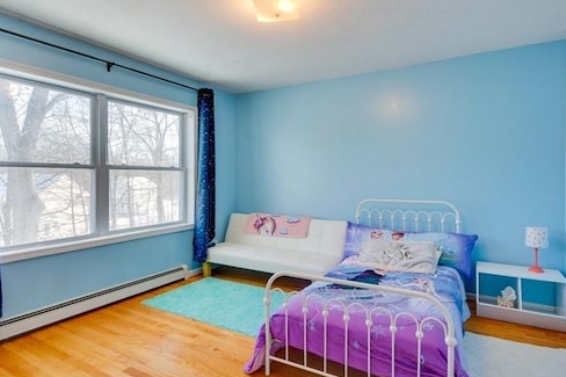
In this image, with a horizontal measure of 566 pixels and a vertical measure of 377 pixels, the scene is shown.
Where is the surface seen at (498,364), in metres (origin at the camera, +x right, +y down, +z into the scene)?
(1.44, 1.17, 2.13)

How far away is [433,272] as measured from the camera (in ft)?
8.66

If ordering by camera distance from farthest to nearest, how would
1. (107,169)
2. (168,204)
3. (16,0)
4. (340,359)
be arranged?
(168,204), (107,169), (16,0), (340,359)

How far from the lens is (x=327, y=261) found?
3460mm

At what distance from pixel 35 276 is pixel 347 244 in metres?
2.85

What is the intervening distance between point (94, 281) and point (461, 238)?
3.50 m

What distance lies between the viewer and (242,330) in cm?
272

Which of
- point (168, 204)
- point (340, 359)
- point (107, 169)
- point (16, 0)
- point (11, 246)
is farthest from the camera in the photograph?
point (168, 204)

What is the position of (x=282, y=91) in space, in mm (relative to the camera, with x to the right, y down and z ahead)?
(4, -1361, 4364)

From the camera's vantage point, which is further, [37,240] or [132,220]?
[132,220]

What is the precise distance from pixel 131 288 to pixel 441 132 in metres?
3.65

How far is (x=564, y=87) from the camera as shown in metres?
2.72

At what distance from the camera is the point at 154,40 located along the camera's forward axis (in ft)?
9.48

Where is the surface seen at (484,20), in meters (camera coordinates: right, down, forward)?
(1.60, -1.33, 2.39)

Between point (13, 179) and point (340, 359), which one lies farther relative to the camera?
point (13, 179)

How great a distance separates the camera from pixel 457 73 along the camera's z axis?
3180 mm

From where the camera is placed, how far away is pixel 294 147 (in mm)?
4290

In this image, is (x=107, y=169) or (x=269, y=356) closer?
(x=269, y=356)

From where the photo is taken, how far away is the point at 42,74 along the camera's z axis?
8.81 ft

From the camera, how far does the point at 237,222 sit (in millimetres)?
4511

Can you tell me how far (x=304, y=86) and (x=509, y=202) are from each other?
2693 mm

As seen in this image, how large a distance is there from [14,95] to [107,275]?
179 cm

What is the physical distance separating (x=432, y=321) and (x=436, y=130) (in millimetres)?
2223
